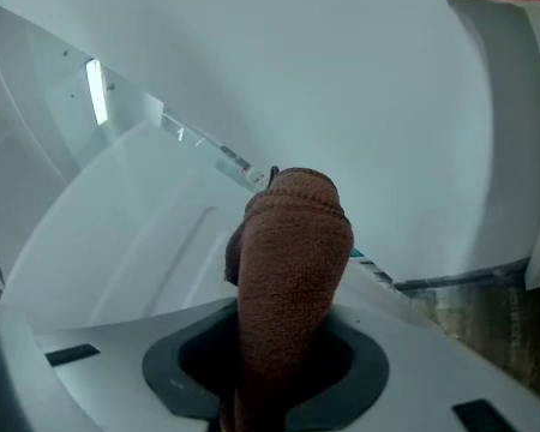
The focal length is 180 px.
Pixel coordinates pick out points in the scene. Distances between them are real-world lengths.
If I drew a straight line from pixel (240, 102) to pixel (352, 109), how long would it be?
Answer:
161 mm
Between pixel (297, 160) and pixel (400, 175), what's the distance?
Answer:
171 mm
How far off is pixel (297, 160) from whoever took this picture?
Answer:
302 mm
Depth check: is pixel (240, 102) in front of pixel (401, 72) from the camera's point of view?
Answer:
Nope
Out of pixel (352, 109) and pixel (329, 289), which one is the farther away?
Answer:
Pixel (352, 109)
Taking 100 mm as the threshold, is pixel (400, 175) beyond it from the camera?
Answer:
Yep
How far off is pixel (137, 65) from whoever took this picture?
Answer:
223 mm
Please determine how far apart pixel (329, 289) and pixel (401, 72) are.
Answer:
231 mm
